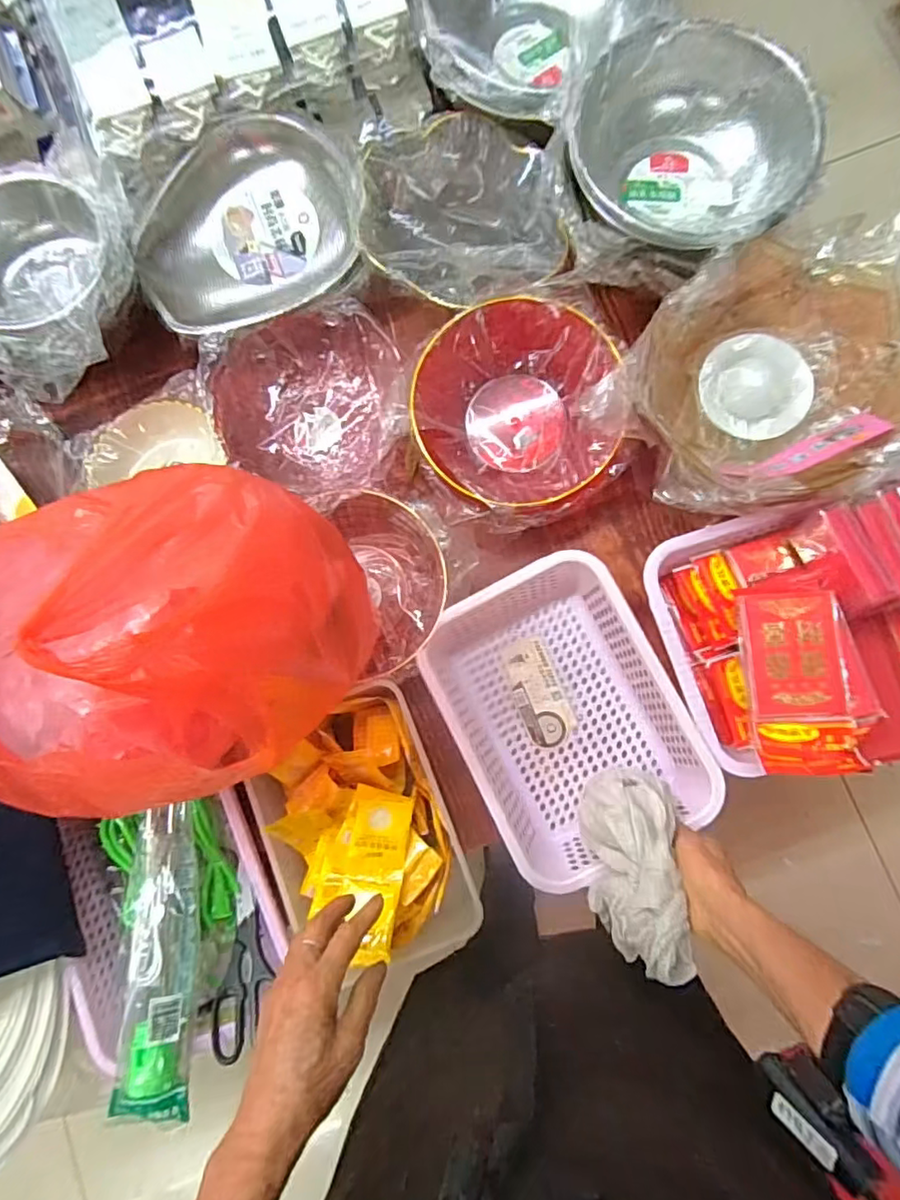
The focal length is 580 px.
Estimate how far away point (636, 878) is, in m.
0.502
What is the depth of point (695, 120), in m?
0.580
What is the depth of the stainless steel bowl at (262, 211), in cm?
71.7
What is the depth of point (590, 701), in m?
0.591
